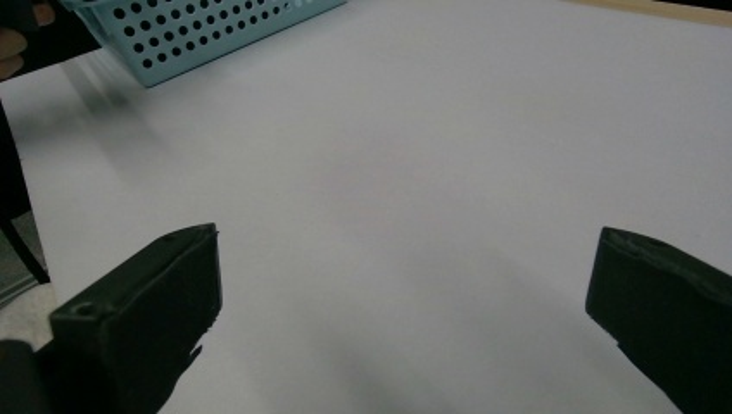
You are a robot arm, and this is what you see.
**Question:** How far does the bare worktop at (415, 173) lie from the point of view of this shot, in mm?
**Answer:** 235 millimetres.

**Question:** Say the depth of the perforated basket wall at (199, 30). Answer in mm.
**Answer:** 373 millimetres.

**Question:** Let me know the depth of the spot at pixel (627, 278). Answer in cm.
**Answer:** 7.3 centimetres.

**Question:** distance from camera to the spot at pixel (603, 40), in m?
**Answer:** 0.316 metres.

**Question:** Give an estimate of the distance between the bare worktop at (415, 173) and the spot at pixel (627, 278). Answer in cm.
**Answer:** 16.7 centimetres.

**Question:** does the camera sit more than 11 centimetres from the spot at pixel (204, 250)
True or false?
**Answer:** False.

